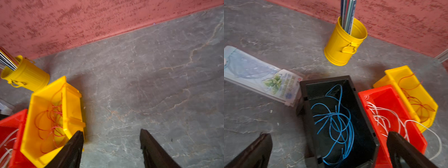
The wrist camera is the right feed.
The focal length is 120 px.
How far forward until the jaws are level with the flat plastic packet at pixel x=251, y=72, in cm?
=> 18.6 cm
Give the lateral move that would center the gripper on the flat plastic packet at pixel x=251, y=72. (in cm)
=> left 18.0 cm
